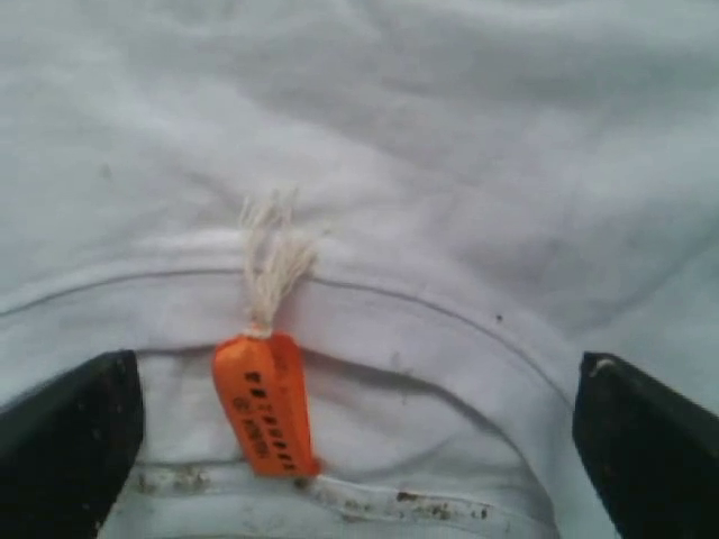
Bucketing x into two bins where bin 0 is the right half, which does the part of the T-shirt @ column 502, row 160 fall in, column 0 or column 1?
column 0

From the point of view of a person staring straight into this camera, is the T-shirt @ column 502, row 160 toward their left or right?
left

